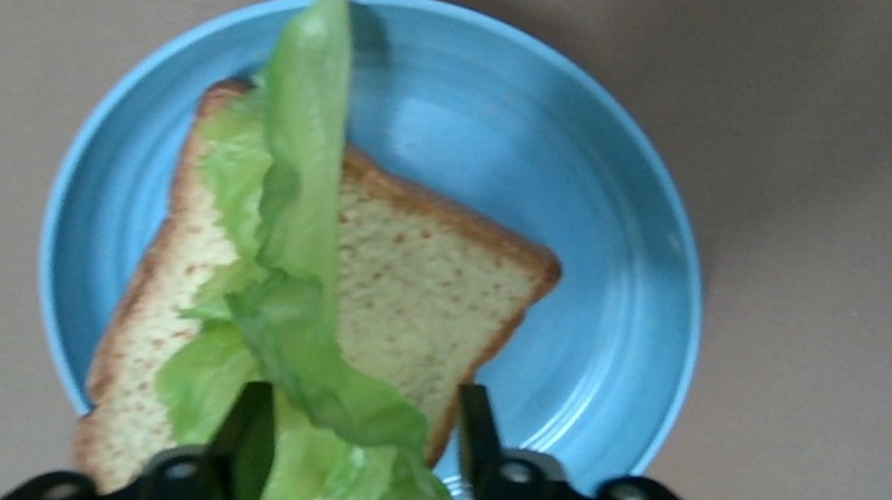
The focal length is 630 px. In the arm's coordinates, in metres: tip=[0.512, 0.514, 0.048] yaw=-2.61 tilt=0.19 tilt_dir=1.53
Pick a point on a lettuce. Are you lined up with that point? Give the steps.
Lettuce: at (349, 432)
Where the gripper would land: (368, 419)
Gap right in the picture: about 0.000 m
Gap up in the picture: about 0.013 m (as if seen from straight overhead; perspective puts the point's pixel below the landing spot)
Picture right, in the arm's axes = (cos(yaw), sin(yaw)) = (cos(-2.61), sin(-2.61)) = (-0.862, -0.507)
Picture up, in the arm's axes = (-sin(yaw), cos(yaw)) = (0.507, -0.862)
Move = gap right * picture right + gap up * picture up = 0.000 * (-0.862, -0.507) + 0.013 * (0.507, -0.862) = (0.007, -0.011) m
Target = tip + move = (0.512, 0.514) + (0.007, -0.011) = (0.519, 0.503) m
Distance to move = sqrt(0.007^2 + (-0.011)^2) = 0.013 m
Lined up (within 0.02 m)? 0.013 < 0.02, so yes
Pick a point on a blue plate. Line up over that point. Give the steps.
Blue plate: at (468, 109)
Where the gripper would land: (368, 419)
Gap right in the picture: about 0.025 m
Gap up in the picture: about 0.074 m
Picture right, in the arm's axes = (cos(yaw), sin(yaw)) = (cos(-2.61), sin(-2.61)) = (-0.862, -0.507)
Picture up, in the arm's axes = (-sin(yaw), cos(yaw)) = (0.507, -0.862)
Move = gap right * picture right + gap up * picture up = 0.025 * (-0.862, -0.507) + 0.074 * (0.507, -0.862) = (0.016, -0.076) m
Target = tip + move = (0.512, 0.514) + (0.016, -0.076) = (0.528, 0.438) m
Distance to move = sqrt(0.016^2 + (-0.076)^2) = 0.078 m
Lined up before moving (within 0.02 m)? 0.078 >= 0.02, so no
